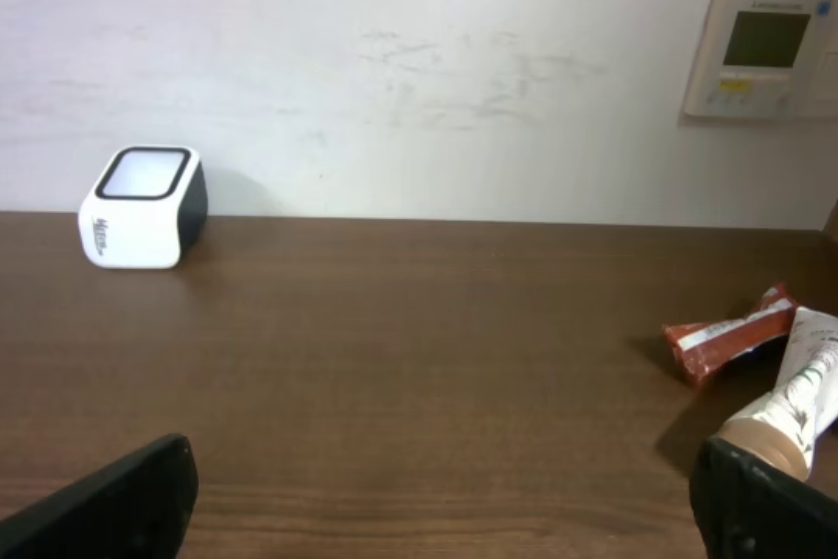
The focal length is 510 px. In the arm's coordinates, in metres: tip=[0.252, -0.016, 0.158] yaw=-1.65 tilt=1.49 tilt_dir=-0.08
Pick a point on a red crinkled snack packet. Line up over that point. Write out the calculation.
Red crinkled snack packet: pixel (709, 343)
Spot straight below the gripper: below the picture
Gap right in the picture ≈ 0.205 m
Gap up in the picture ≈ 0.241 m
Picture right, in the arm's axes = (cos(yaw), sin(yaw)) = (cos(-1.65), sin(-1.65)) = (-0.079, -0.997)
Picture up, in the arm's axes = (-sin(yaw), cos(yaw)) = (0.997, -0.079)
Move = gap right × picture right + gap up × picture up = 0.205 × (-0.079, -0.997) + 0.241 × (0.997, -0.079) = (0.224, -0.223) m
Goal = tip + move = (0.252, -0.016) + (0.224, -0.223) = (0.476, -0.239) m
Length of the move = √(0.224² + (-0.223)²) = 0.316 m
Lined up before the move (within 0.02 m)? 0.316 ≥ 0.02, so no
